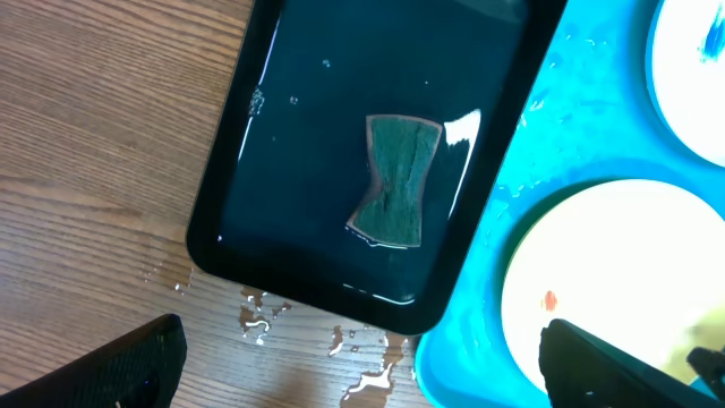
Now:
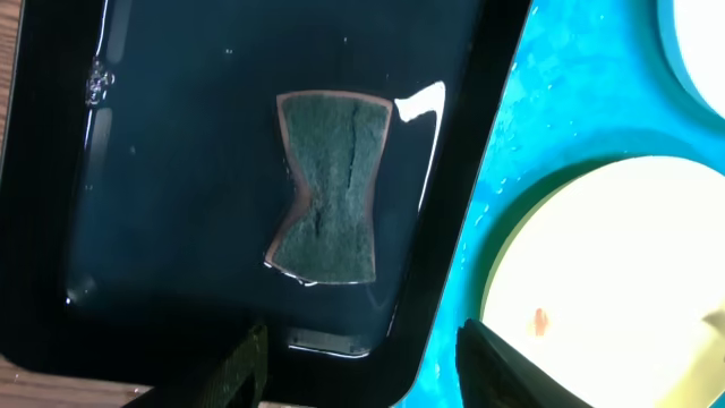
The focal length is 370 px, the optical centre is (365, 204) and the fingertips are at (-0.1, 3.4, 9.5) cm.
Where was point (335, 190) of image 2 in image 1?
[399, 180]
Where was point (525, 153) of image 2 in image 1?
[538, 168]
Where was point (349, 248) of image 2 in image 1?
[405, 221]
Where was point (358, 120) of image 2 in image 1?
[419, 136]
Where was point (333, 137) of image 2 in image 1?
[402, 146]
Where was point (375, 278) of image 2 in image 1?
[420, 244]
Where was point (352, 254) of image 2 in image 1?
[407, 225]
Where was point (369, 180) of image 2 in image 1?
[422, 176]
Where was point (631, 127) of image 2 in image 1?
[624, 156]
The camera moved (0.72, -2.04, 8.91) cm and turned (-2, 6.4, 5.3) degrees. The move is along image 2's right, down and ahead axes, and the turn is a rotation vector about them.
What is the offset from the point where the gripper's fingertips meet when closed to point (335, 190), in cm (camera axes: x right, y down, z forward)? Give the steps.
In image 1: (399, 180)
Lens distortion: small
With the camera's turn undone = (399, 180) rotated by (2, -6.4, -5.3) degrees = (355, 166)
Shift in y = 166 - 190 = -24 px
Pixels from centre = 166 - 204 = -38 px
Depth = (focal length * move down - pixels from centre * move ahead) / shift = (370 * (-2.04) - (-38) * 8.91) / (-24) = (-754.8 - (-338.58)) / (-24) = -416.22 / (-24) = 17.3 cm
Right of the camera = (x - centre x) * depth / focal length = (335 - 365) * 17.3 / 370 = -1.4 cm
Down from the camera = (y - centre y) * depth / focal length = (190 - 204) * 17.3 / 370 = -0.7 cm
Offset = (right, down, depth) - fingertips = (-1.4, -0.7, 17.3) - (-0.1, 3.4, 9.5) = (-1.3, -4.1, 7.8) cm
Would the fingertips close on that exact spot? no
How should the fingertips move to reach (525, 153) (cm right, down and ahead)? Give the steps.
In image 1: (538, 168)
Lens distortion: small
With the camera's turn undone = (538, 168) rotated by (2, -6.4, -5.3) degrees = (486, 143)
Shift in x = 486 - 525 = -39 px
Pixels from centre = 486 - 365 = 121 px
Depth = (focal length * move right - pixels from centre * move ahead) / shift = (370 * 0.72 - 121 * 8.91) / (-39) = (266.4 - 1078.11) / (-39) = -811.71 / (-39) = 20.8 cm
Right of the camera = (x - centre x) * depth / focal length = (525 - 365) * 20.8 / 370 = 9.0 cm
Down from the camera = (y - centre y) * depth / focal length = (153 - 204) * 20.8 / 370 = -2.9 cm
Offset = (right, down, depth) - fingertips = (9.0, -2.9, 20.8) - (-0.1, 3.4, 9.5) = (9.1, -6.3, 11.3) cm
Would the fingertips close on that exact spot? no
